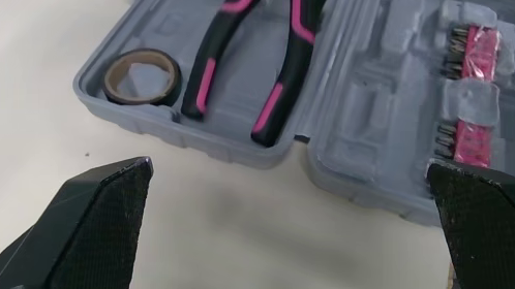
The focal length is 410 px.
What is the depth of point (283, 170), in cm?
20.4
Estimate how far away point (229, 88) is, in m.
0.227
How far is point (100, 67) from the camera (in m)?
0.226
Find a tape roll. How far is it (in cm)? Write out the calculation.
Pixel: (117, 73)
Edges: (104, 76), (180, 76)
Size in pixels = 180 - 104 = 76 px
Physical size ≈ 4.1 cm
Depth = focal length × physical size / size in pixels = 410 × 4.1 / 76 = 22.1 cm
